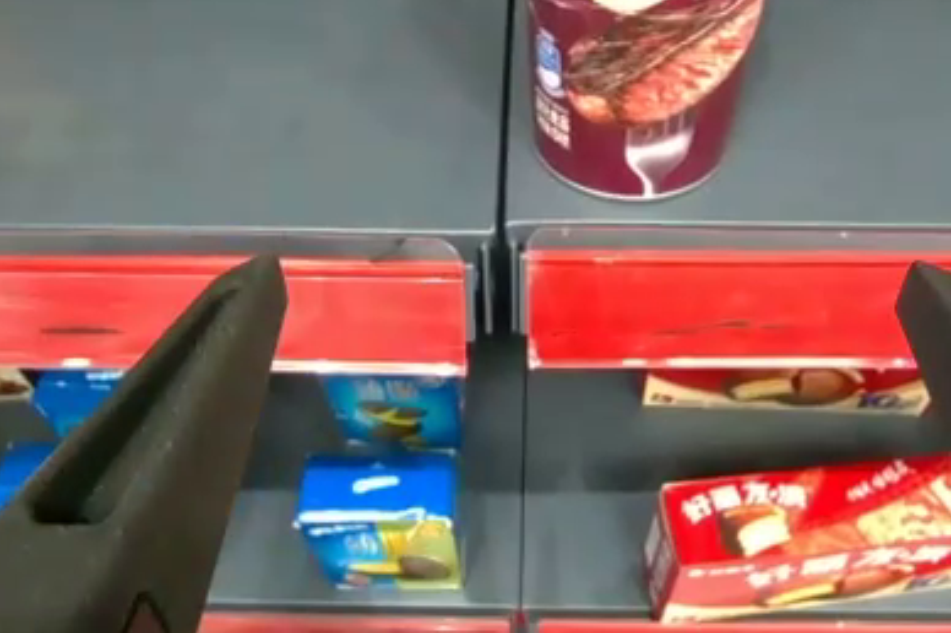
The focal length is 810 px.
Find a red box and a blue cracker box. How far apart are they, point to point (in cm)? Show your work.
Red box: pixel (775, 540), depth: about 51.1 cm
Blue cracker box: pixel (378, 504), depth: about 52.0 cm
Difference in the image plane: about 25.5 cm
Depth difference = 52.0 - 51.1 = 0.9 cm
Total distance = sqrt(difference in the image plane^2 + depth difference^2) = sqrt(25.5^2 + 0.9^2) = 25.5 cm
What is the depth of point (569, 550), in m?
0.632
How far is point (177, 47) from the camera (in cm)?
31.6
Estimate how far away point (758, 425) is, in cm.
69.3
